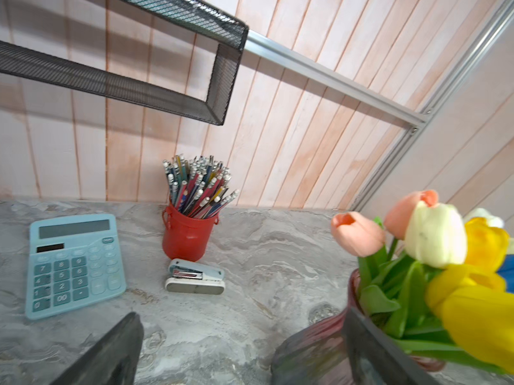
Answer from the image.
- sideways move to the pink tulip @ [358, 234]: 95 millimeters right
- axial distance tip to the yellow flower @ [487, 239]: 51 millimeters
- the red pencil cup @ [187, 231] lateral side relative to the gripper: Left
- the yellow flower @ [487, 239] left-right offset relative to the gripper: 159 millimeters right
- forward fingertip travel left to the red pencil cup @ [187, 231]: 252 millimeters
